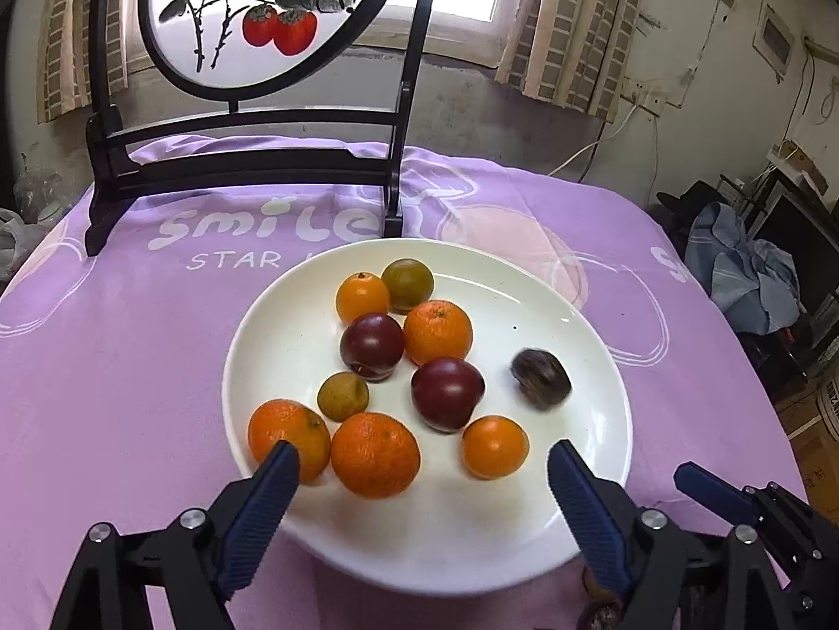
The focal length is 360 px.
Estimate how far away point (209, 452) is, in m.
0.178
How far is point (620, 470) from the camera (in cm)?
18.3
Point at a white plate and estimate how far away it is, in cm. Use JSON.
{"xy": [455, 535], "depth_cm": 17.4}
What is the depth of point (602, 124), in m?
0.832
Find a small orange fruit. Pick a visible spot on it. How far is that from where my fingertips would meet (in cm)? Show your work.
Where the fingertips would meet: pixel (421, 445), depth ≈ 13.1 cm
Small orange fruit: pixel (494, 445), depth ≈ 17.7 cm
Ahead = object depth - fingertip depth = 17.7 - 13.1 = 4.6 cm
Right of the fingertips ≈ 3.7 cm
Down from the fingertips ≈ 1.3 cm
Straight-line distance = sqrt(ahead^2 + right^2 + down^2) = sqrt(4.6^2 + 3.7^2 + 1.3^2) = 6.0 cm
